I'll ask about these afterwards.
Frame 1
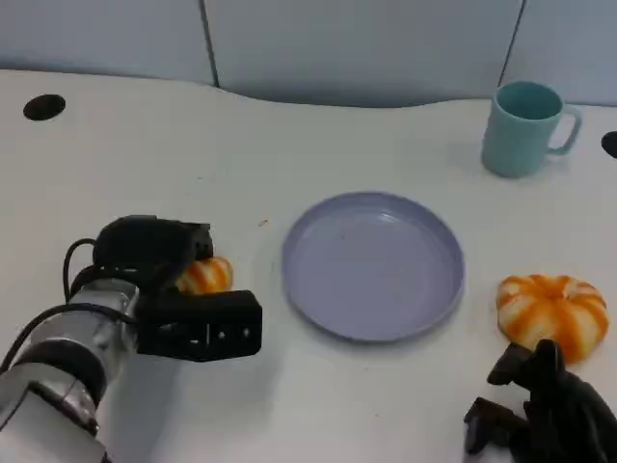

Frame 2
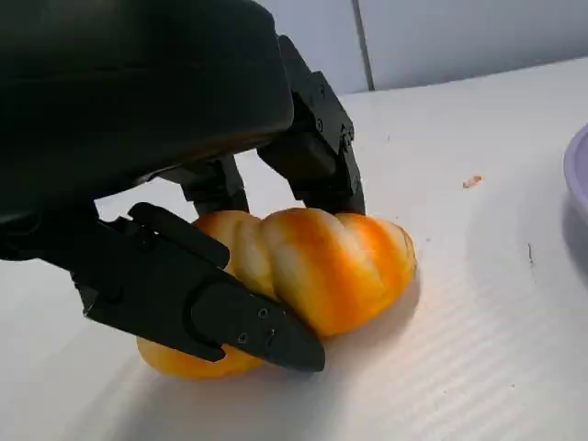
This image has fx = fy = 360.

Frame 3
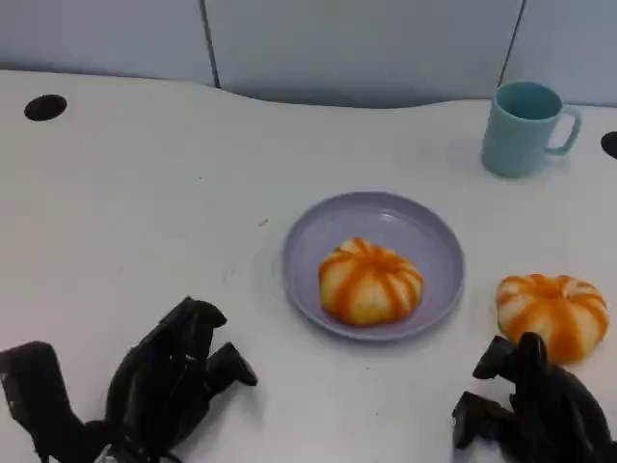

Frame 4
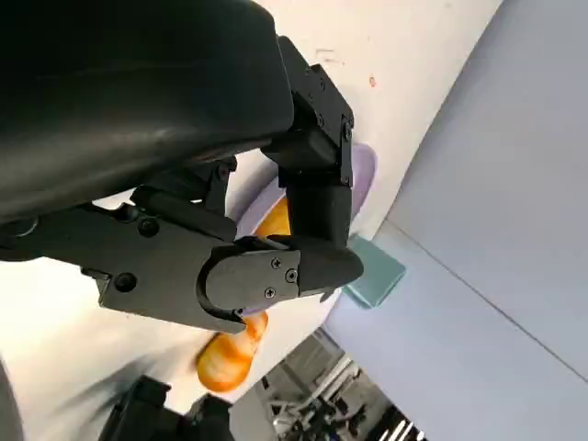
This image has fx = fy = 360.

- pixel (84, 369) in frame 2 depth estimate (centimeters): 17.0
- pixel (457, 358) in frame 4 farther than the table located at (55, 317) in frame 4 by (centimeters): 43.2
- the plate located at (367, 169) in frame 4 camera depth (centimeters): 37.7
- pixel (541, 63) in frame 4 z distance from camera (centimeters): 41.1
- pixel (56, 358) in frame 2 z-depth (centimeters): 18.3
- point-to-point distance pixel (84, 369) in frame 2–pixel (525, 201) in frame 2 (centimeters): 23.6
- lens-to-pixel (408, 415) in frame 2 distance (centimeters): 11.2
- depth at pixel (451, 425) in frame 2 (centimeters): 10.7
